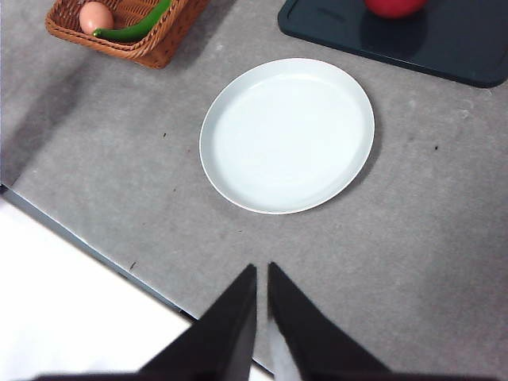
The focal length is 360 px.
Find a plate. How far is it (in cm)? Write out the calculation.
Pixel: (286, 138)
Edge pixels: (200, 136), (373, 136)
Span in pixels = 373 − 200 = 173 px
Physical span ≈ 18.6 cm
Depth = focal length × physical span / span in pixels = 360 × 18.6 / 173 = 38.7 cm
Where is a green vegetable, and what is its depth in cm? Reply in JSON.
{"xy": [132, 33], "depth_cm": 44.9}
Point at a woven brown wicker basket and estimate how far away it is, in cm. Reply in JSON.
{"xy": [152, 51], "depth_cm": 43.5}
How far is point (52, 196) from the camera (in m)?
0.44
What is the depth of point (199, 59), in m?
0.47
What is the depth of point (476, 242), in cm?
30.7
